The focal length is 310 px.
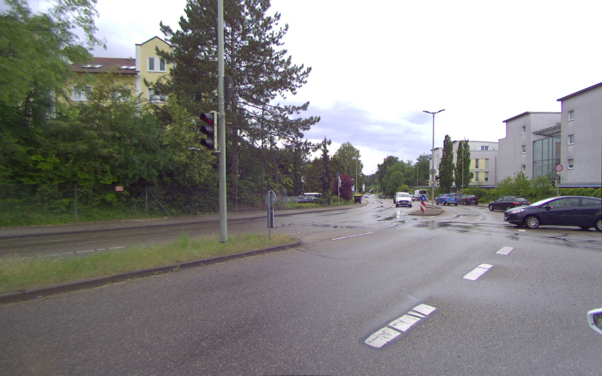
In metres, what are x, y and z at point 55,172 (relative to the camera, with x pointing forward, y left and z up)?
(13.48, 10.80, 0.75)

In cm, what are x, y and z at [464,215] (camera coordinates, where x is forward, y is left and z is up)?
(2121, -1106, -167)

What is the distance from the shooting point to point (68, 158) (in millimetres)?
13668

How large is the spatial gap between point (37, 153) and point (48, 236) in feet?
13.3

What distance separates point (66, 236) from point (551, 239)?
17.0m

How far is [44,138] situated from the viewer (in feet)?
43.8

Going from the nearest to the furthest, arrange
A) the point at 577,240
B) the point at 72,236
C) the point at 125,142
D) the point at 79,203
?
the point at 577,240 < the point at 72,236 < the point at 79,203 < the point at 125,142

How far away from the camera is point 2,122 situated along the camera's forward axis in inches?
464

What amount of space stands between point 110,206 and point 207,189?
5.11 metres

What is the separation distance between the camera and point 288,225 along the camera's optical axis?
1489cm

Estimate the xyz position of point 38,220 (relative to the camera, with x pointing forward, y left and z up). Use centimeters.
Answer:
(1281, 1098, -122)

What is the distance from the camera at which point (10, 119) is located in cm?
1200

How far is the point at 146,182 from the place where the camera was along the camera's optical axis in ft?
50.7

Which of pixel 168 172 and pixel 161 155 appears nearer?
pixel 161 155

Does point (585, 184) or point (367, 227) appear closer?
point (367, 227)

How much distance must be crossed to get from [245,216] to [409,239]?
12.6 meters

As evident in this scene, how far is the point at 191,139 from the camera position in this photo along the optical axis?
54.2 feet

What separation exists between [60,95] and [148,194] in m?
12.7

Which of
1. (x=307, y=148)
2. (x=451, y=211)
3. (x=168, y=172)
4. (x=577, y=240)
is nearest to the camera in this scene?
(x=577, y=240)

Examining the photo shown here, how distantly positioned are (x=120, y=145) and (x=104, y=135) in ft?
9.14

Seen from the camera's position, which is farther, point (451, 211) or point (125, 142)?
point (451, 211)

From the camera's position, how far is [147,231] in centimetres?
1334

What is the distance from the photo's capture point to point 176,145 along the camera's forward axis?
17.1 meters
